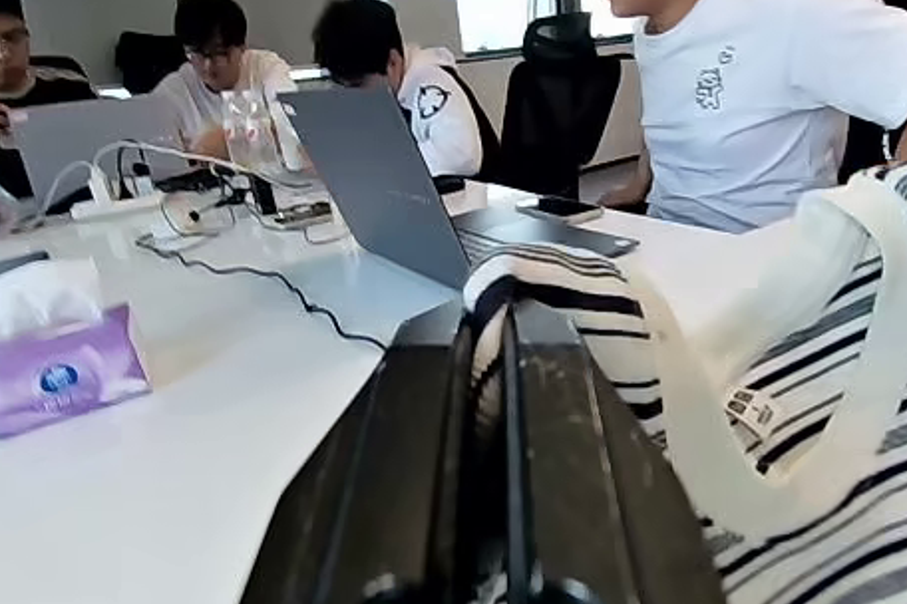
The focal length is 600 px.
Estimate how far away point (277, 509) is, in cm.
6.1
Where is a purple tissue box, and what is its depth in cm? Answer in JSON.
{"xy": [56, 372], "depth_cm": 47.9}
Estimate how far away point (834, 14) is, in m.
0.813
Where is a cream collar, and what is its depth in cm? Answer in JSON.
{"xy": [870, 354], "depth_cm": 15.1}
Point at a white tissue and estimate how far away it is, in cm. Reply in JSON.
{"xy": [32, 301], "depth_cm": 50.7}
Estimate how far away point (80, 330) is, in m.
0.496
